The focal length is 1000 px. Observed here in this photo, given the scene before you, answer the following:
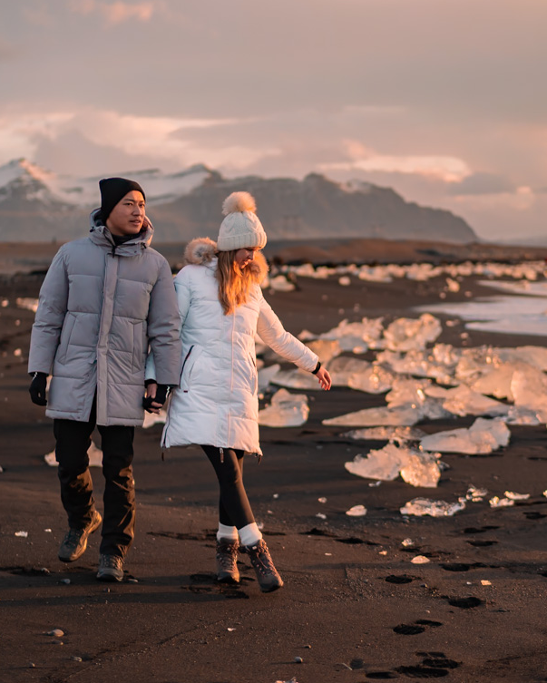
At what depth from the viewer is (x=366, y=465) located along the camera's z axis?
23.6ft

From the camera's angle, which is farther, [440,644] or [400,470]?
[400,470]

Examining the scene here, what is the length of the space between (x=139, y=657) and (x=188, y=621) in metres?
0.44

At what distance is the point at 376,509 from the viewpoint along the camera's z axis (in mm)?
6380

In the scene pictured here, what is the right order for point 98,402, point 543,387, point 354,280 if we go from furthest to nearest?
point 354,280 > point 543,387 > point 98,402

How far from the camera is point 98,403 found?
15.5ft

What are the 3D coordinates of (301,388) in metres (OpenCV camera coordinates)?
(0.31, 0.51, 10.91)

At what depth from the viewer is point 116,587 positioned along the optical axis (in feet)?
15.3

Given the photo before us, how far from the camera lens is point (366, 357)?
1378cm

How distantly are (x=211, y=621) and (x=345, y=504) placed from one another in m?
2.40

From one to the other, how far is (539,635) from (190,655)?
1.42 m

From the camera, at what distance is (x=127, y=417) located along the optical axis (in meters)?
4.77

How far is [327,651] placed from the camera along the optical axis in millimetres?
3871

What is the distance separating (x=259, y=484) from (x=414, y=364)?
566 centimetres

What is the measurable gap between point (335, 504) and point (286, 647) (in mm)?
2612

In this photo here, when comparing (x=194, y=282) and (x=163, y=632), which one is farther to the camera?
(x=194, y=282)

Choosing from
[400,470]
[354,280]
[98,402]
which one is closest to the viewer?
[98,402]

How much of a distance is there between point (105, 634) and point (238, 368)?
1394 mm

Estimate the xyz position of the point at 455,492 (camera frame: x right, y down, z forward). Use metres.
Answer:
(1.22, 1.01, 6.68)

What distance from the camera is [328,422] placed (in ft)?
29.8

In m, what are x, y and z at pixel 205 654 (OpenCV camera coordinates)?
(-0.26, 1.19, 3.83)

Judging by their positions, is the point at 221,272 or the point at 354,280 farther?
the point at 354,280

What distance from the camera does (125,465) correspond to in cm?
488
